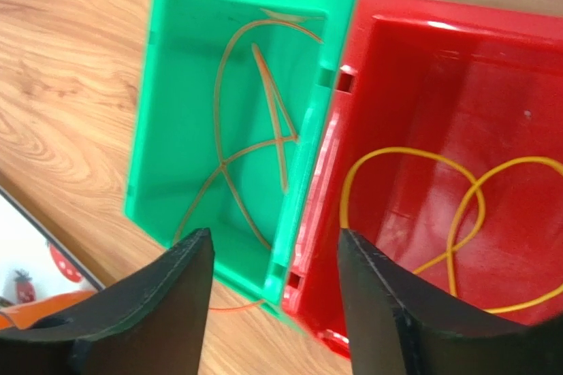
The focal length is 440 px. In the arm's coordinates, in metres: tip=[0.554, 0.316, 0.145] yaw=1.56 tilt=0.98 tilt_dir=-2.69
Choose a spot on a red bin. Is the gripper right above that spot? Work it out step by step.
Red bin: pixel (483, 86)
Spot straight below the gripper: (382, 213)
Offset right in the image: about 0.047 m
Offset up in the image: about 0.064 m
Image right, in the arm's axes = (cos(yaw), sin(yaw)) = (cos(1.56), sin(1.56)) = (0.011, 1.000)
Image up, in the arm's axes = (-sin(yaw), cos(yaw)) = (-1.000, 0.011)
Move = offset right * image right + offset up * image up = 0.047 * (0.011, 1.000) + 0.064 * (-1.000, 0.011) = (-0.063, 0.048) m
Goal = tip + move = (0.554, 0.316) + (-0.063, 0.048) = (0.491, 0.364) m
Length of the move = sqrt((-0.063)^2 + 0.048^2) = 0.079 m
Lined up (within 0.02 m)? 0.079 >= 0.02, so no
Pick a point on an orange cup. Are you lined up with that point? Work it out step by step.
Orange cup: pixel (20, 315)
Spot straight below the gripper: (382, 213)
Offset right in the image: about -0.289 m
Offset up in the image: about -0.094 m
Image right, in the arm's axes = (cos(yaw), sin(yaw)) = (cos(1.56), sin(1.56)) = (0.011, 1.000)
Image up, in the arm's axes = (-sin(yaw), cos(yaw)) = (-1.000, 0.011)
Move = offset right * image right + offset up * image up = -0.289 * (0.011, 1.000) + (-0.094) * (-1.000, 0.011) = (0.091, -0.290) m
Goal = tip + move = (0.554, 0.316) + (0.091, -0.290) = (0.645, 0.026) m
Length of the move = sqrt(0.091^2 + (-0.290)^2) = 0.304 m
Lined up (within 0.02 m)? 0.304 >= 0.02, so no
